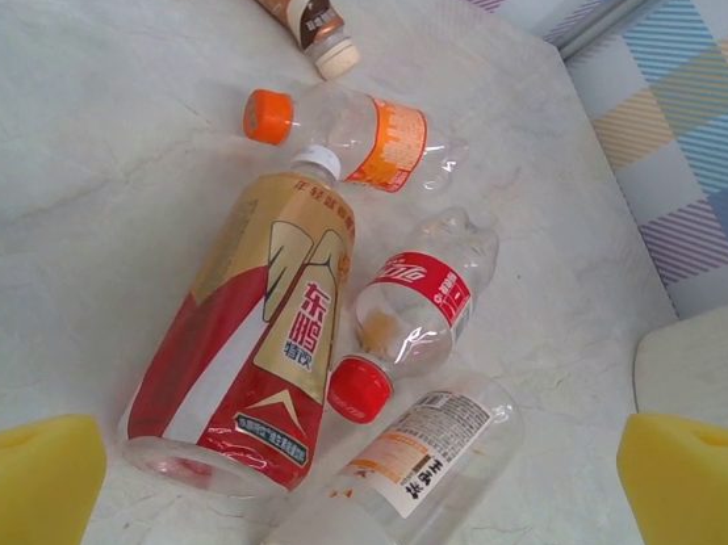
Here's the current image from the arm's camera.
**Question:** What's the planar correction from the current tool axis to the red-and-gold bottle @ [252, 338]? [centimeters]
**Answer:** Left: 4.0 cm; down: 4.5 cm

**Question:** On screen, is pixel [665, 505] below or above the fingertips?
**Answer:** Below

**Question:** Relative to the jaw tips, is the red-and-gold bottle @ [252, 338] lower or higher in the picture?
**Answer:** Higher

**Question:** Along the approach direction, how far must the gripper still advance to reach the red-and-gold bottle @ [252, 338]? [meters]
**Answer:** 0.094 m

